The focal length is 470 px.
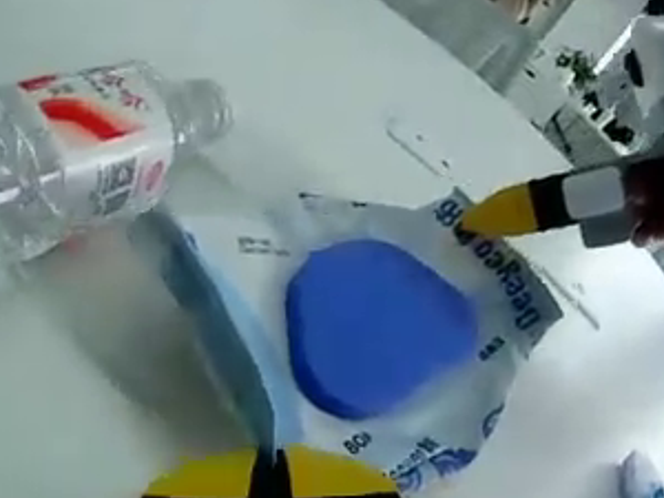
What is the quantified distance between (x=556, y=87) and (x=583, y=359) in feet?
10.03

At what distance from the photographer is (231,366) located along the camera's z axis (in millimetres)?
120

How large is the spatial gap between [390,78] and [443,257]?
1.098ft

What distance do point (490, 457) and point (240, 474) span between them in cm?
17.1

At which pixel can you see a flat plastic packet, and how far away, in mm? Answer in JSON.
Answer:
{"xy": [381, 348], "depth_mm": 170}

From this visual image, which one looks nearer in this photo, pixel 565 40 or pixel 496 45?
pixel 496 45

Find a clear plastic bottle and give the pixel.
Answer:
(16, 171)

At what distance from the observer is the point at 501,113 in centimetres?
76.5

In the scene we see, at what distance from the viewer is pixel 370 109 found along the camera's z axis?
0.41 meters

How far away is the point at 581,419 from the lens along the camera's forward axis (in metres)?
0.29

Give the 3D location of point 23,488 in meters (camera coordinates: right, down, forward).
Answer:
(-0.085, 0.070, 0.098)

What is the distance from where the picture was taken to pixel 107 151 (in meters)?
0.13

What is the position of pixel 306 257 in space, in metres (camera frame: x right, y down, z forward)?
(-0.010, 0.003, 0.179)

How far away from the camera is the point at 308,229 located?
0.20 metres

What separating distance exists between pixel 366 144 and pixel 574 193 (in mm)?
187

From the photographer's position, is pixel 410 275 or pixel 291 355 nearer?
pixel 291 355

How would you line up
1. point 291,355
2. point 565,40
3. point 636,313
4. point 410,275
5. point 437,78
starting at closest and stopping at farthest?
point 291,355, point 410,275, point 636,313, point 437,78, point 565,40

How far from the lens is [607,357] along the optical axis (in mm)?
389

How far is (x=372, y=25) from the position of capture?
672 mm
